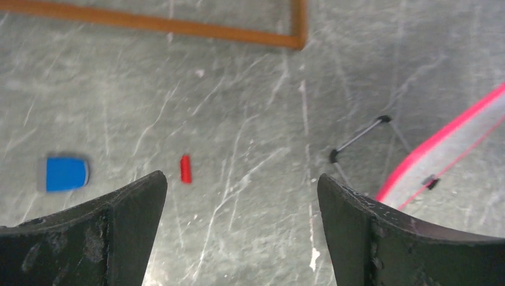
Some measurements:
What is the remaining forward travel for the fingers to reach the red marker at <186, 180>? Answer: 118 mm or so.
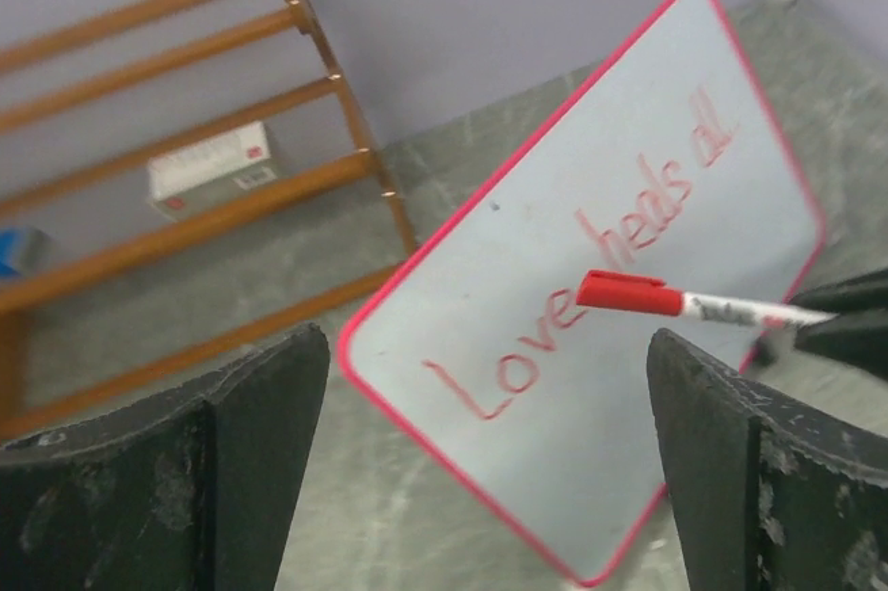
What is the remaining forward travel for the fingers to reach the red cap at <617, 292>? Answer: 56 mm or so.
